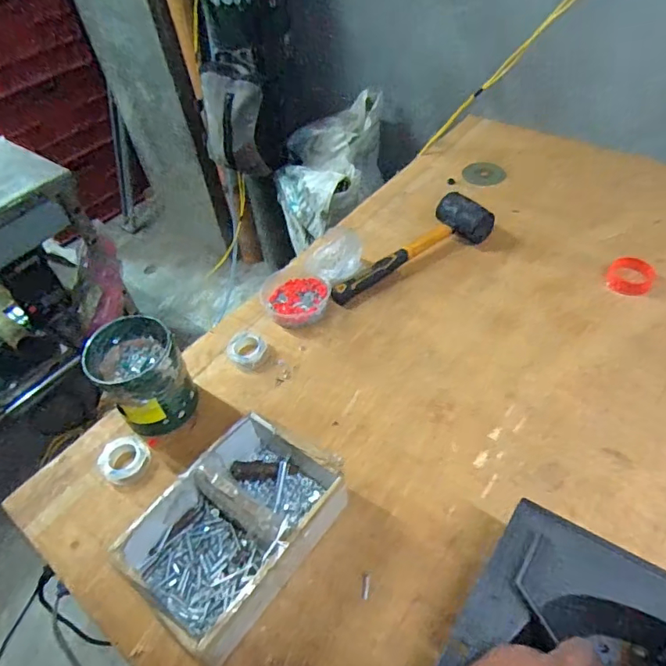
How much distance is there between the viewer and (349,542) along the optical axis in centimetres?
57.0

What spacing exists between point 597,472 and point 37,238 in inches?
58.35

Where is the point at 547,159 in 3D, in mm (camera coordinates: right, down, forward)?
(454, -368, 1057)

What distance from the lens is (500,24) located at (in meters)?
1.172

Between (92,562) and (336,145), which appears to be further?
(336,145)

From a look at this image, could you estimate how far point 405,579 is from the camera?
1.771 feet

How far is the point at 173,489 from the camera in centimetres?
55.6

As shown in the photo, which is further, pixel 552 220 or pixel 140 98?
pixel 140 98

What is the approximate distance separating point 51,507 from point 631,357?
0.806 meters

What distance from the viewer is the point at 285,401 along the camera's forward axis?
70.8cm

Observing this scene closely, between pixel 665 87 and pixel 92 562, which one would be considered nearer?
pixel 92 562

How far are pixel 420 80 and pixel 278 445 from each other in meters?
1.060

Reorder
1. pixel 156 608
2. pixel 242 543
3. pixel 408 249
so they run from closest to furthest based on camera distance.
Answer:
pixel 156 608, pixel 242 543, pixel 408 249

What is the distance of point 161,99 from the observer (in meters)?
1.837

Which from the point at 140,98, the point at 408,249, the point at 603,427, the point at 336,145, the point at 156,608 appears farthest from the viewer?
the point at 140,98

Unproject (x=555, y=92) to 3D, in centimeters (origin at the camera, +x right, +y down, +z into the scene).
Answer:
(50.3, -54.4, 113.1)

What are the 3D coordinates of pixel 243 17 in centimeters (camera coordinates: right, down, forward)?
(-22.3, -78.6, 124.6)

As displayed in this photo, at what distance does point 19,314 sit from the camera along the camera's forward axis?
1.650 m

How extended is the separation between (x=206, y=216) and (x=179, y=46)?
0.782m

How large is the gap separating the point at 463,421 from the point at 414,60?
1013 mm

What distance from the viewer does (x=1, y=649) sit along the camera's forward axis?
1.195 meters

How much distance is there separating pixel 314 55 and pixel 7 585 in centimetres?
158.8

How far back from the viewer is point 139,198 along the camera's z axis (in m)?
2.302
